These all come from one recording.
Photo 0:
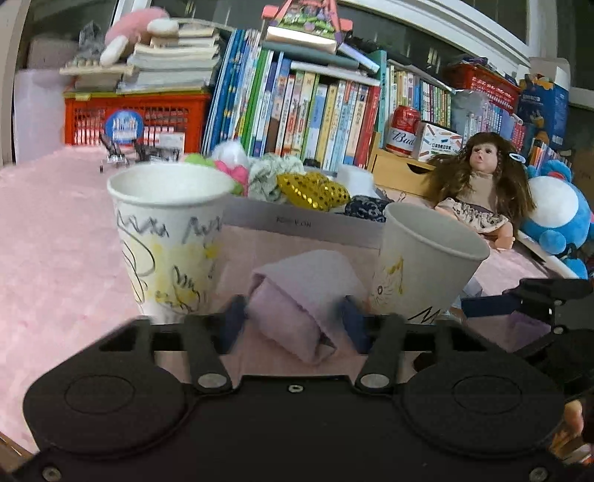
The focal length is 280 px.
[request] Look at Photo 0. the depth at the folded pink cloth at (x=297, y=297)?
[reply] 0.139 m
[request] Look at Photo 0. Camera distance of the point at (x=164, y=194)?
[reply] 0.169 m
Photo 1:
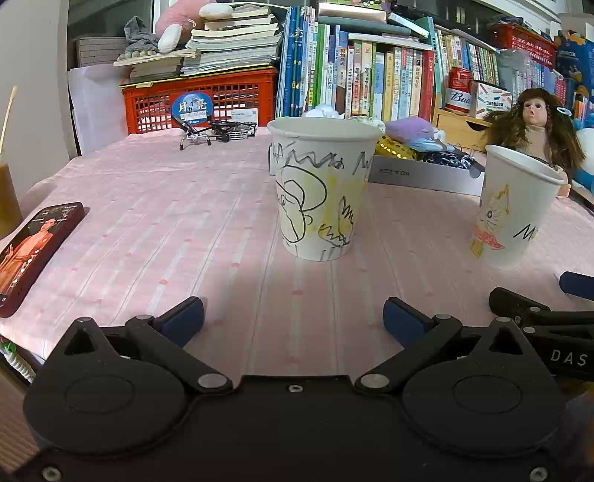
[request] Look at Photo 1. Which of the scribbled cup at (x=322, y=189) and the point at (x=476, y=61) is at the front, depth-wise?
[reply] the scribbled cup at (x=322, y=189)
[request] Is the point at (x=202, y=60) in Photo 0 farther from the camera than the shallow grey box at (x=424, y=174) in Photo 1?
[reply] yes
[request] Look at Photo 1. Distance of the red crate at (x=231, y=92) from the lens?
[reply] 0.534 m
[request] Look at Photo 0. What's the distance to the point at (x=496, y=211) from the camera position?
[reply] 0.444 m
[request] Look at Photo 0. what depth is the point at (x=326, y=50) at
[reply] 0.518 m
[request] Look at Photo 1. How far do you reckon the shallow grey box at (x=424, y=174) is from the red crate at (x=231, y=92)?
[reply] 0.438 m
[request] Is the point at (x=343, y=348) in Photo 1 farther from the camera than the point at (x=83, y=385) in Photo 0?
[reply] yes
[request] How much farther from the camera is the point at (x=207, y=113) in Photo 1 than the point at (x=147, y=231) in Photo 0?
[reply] 0.439 m
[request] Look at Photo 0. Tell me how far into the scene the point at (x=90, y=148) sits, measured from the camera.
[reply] 0.489 m
